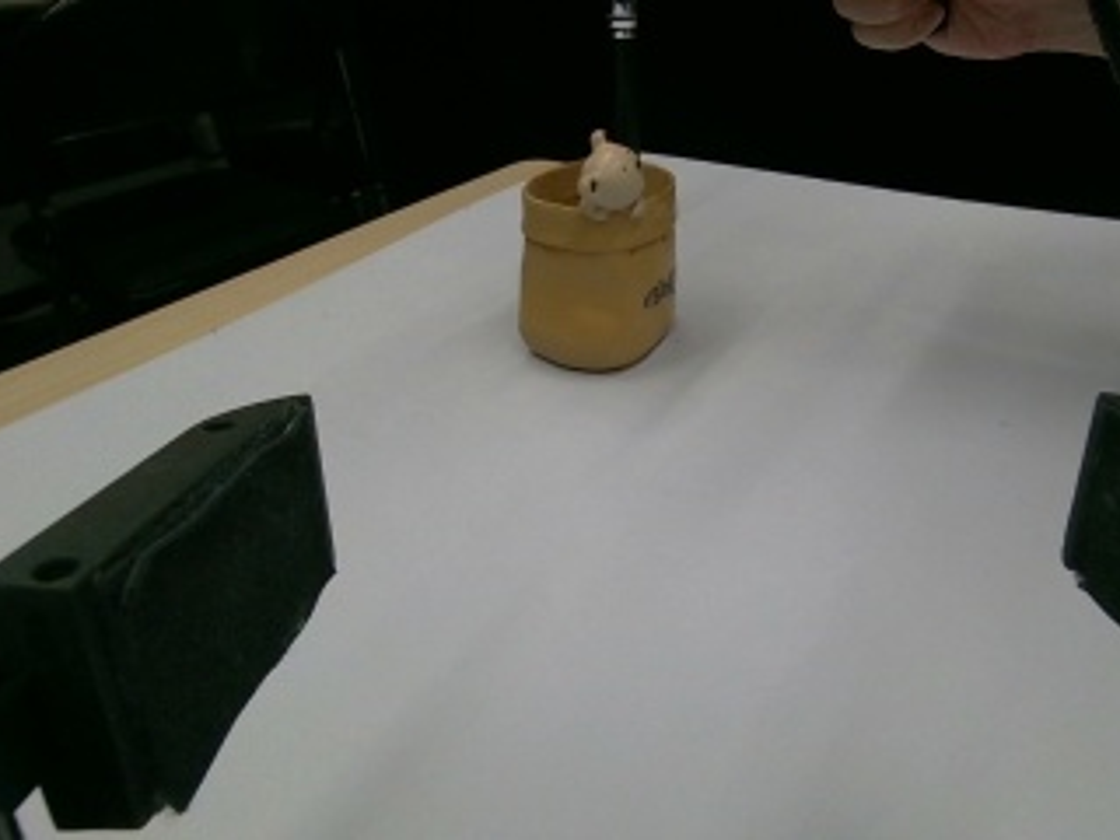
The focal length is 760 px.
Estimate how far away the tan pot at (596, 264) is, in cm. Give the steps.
True size ≈ 7.0 cm
Opposite edges: (523, 266), (673, 266)
Size in the image = 673 - 523 = 150 px
Distance from the camera = focal length · true size / size in the image = 760 · 7.0 / 150 = 35.5 cm
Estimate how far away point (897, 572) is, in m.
0.255
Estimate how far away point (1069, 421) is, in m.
0.325
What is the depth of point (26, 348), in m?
1.622
